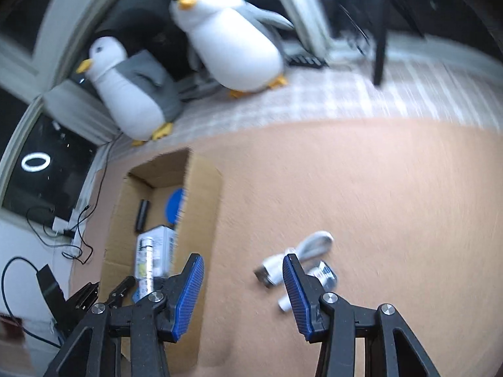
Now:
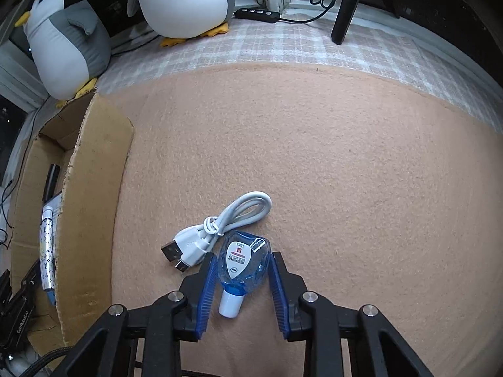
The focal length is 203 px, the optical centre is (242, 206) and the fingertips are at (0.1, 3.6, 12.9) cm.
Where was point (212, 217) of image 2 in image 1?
[291, 248]
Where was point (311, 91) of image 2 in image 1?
[360, 144]
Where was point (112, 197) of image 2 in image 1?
[209, 231]
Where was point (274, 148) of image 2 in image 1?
[334, 195]
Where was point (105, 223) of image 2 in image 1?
[204, 251]
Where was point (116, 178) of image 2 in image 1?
[211, 217]
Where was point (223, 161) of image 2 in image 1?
[297, 206]
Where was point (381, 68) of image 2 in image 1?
[416, 109]
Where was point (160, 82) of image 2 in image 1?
[237, 135]
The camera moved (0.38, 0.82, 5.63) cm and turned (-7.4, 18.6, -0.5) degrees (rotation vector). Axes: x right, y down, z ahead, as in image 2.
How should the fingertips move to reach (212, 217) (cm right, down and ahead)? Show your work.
Match in image 1: (291, 248)
Lens distortion: too large to triangulate
Estimated depth ≈ 13.3 cm
Right of the camera = (x − centre x) × depth / focal length = (212 − 242) × 13.3 / 203 = -2.0 cm
Down from the camera = (y − centre y) × depth / focal length = (217 − 206) × 13.3 / 203 = 0.7 cm
From the fingertips = (right, down, depth) − fingertips = (-2.0, 0.7, 13.3) − (0.1, 3.6, 12.9) = (-2.1, -2.9, 0.4) cm
Between the fingers? no
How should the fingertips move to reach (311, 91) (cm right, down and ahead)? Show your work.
Match in image 1: (360, 144)
Lens distortion: too large to triangulate
Estimated depth ≈ 14.9 cm
Right of the camera ≈ 6.0 cm
Down from the camera ≈ -10.0 cm
From the fingertips = (right, down, depth) − fingertips = (6.0, -10.0, 14.9) − (0.1, 3.6, 12.9) = (5.9, -13.6, 2.0) cm
Between the fingers? no
